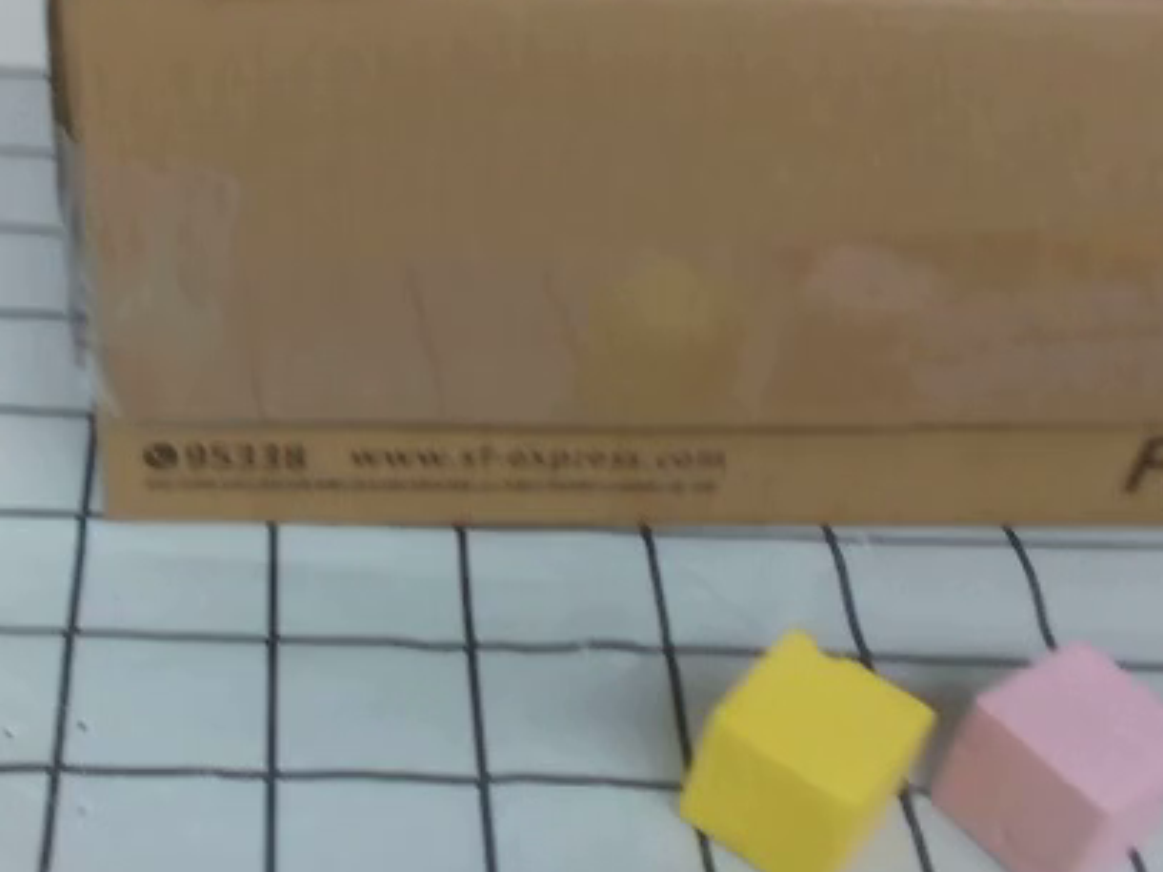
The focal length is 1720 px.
required jaw opening for the yellow cube (millimeters) ... 41
